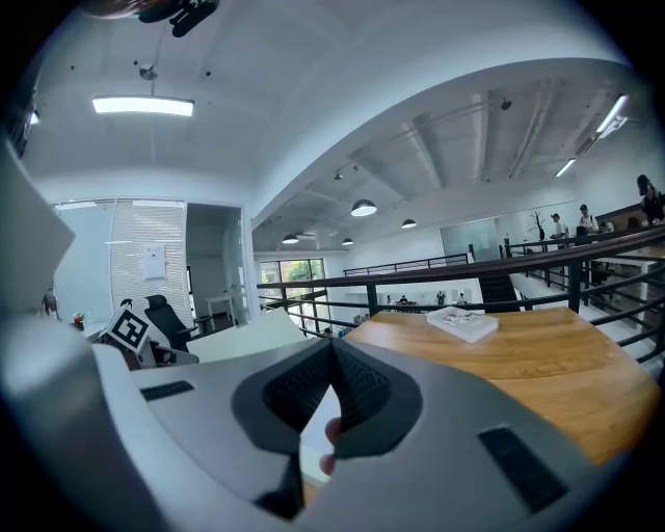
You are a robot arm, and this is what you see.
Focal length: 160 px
the booklet seen at [463, 322] range from camera: 0.5 m
point [195, 215] depth (from camera): 3.6 m
point [440, 221] z distance from camera: 5.6 m
point [235, 132] camera range: 2.0 m
